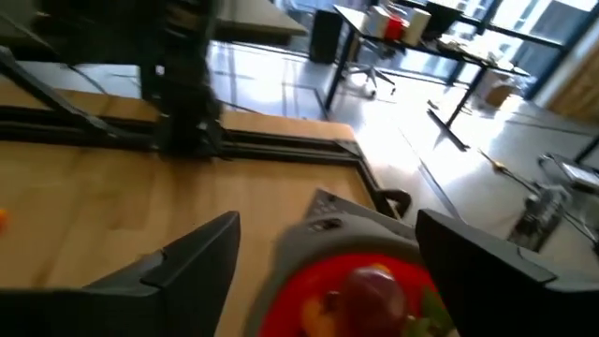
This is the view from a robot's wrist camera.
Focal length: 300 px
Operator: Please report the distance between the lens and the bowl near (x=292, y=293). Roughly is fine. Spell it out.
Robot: Twenty-one centimetres.
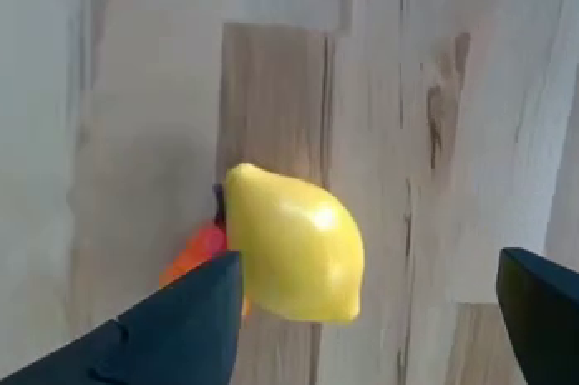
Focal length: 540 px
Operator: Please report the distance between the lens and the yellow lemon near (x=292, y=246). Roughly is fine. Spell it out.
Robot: Seventeen centimetres.
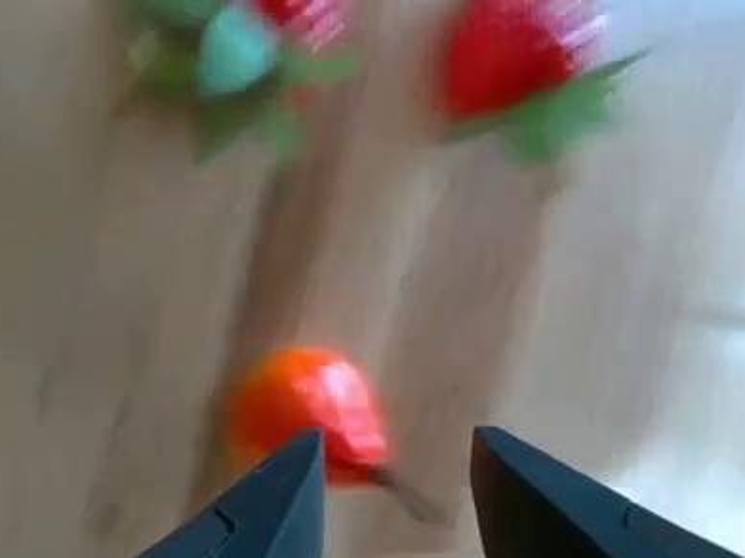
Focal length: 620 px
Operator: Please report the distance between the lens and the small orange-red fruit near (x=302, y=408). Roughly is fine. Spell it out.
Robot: Twelve centimetres.
